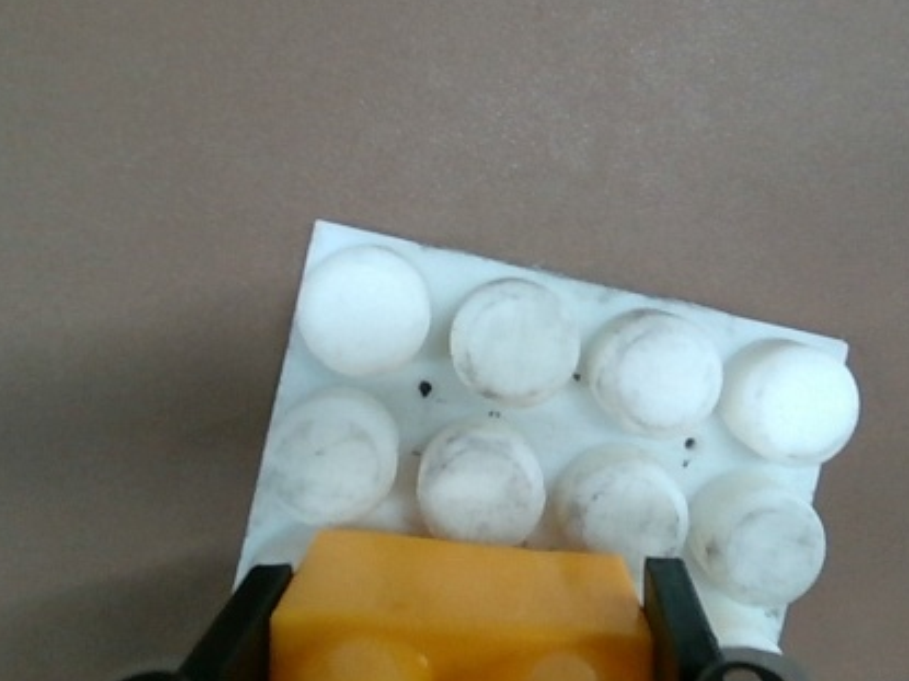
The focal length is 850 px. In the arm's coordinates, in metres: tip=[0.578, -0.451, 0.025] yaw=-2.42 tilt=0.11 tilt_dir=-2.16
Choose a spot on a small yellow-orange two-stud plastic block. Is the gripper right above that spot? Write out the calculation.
Small yellow-orange two-stud plastic block: at (456, 662)
Where the gripper would land: (470, 597)
Error right in the picture ≈ -0.004 m
Error up in the picture ≈ 0.001 m
Picture right, in the arm's axes = (cos(yaw), sin(yaw)) = (cos(-2.42), sin(-2.42)) = (-0.751, -0.661)
Picture up, in the arm's axes = (-sin(yaw), cos(yaw)) = (0.661, -0.751)
Move = error right · picture right + error up · picture up = -0.004 · (-0.751, -0.661) + 0.001 · (0.661, -0.751) = (0.004, 0.002) m
Target = tip + move = (0.578, -0.451) + (0.004, 0.002) = (0.582, -0.449) m
Distance to move = √(0.004² + 0.002²) = 0.004 m
Lined up (within 0.02 m)? 0.004 < 0.02, so yes
